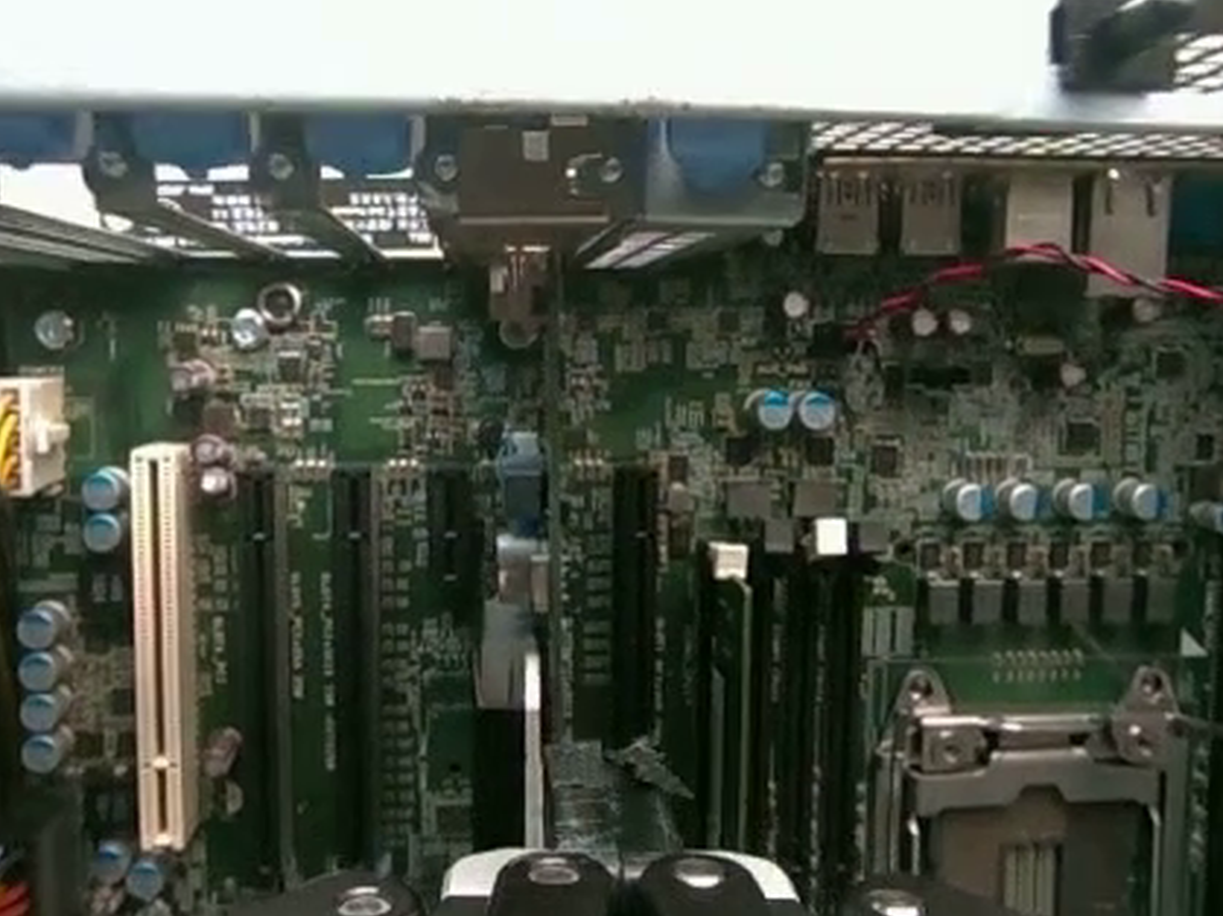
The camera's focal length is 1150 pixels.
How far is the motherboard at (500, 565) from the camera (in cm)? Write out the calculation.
Actual span ≈ 27.1 cm
Opposite edges: (20, 563), (1214, 569)
Span in pixels = sqrt((1214 - 20)^2 + (569 - 563)^2) = 1194 px
Depth = focal length * actual span / span in pixels = 1150 * 27.1 / 1194 = 26.1 cm
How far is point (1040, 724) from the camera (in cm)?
26.3
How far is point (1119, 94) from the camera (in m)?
0.107
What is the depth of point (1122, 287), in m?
0.226
